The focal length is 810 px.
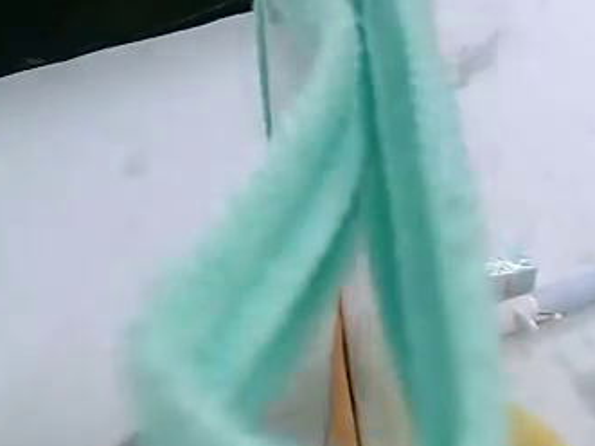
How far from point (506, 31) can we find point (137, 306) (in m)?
0.270

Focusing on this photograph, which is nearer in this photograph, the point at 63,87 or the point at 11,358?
the point at 11,358

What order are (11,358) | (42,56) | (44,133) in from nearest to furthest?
(11,358), (44,133), (42,56)

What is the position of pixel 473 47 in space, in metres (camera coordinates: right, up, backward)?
(0.102, 0.102, -0.459)

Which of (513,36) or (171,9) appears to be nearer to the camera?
(513,36)

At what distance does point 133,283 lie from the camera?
1.161ft

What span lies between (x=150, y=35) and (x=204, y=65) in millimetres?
205

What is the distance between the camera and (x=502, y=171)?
0.380m

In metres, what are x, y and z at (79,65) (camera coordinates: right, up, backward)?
(-0.125, 0.092, -0.482)

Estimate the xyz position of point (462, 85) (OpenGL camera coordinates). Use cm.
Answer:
(9.0, 7.5, -43.3)

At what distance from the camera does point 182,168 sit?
406 mm

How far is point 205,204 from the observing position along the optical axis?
38.6 cm

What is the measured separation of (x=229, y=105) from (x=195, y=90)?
25 millimetres

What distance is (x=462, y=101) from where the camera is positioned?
0.423 meters

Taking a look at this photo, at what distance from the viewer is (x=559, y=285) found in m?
0.315

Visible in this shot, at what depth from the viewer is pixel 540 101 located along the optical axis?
41.6cm

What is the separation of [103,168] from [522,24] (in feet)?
0.839

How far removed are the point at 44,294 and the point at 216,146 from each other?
0.111 m

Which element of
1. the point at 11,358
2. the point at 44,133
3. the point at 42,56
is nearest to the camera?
the point at 11,358

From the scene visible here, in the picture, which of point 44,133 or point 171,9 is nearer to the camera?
point 44,133

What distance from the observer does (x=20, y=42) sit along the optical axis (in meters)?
0.641

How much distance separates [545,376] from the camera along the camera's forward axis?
29.5 centimetres

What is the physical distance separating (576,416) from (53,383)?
0.633 ft
